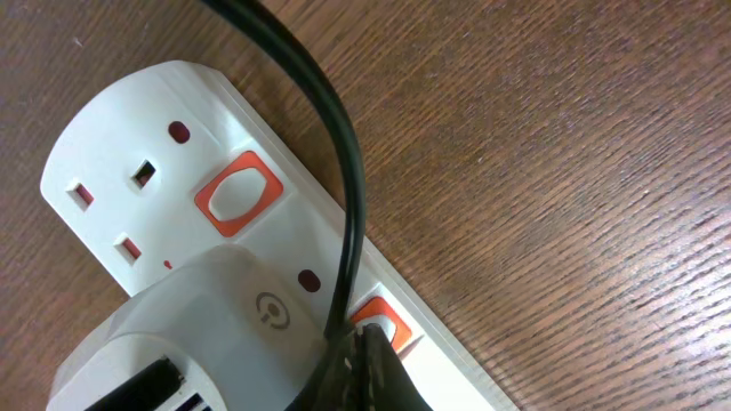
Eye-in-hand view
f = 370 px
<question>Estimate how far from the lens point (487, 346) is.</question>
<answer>About 122 millimetres</answer>
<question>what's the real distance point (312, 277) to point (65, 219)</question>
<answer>About 85 millimetres</answer>
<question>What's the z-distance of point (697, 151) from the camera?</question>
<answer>About 99 millimetres</answer>
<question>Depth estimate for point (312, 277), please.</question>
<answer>About 105 millimetres</answer>
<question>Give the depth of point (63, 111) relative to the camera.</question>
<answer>About 144 millimetres</answer>
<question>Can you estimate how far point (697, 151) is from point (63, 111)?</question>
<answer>About 214 millimetres</answer>
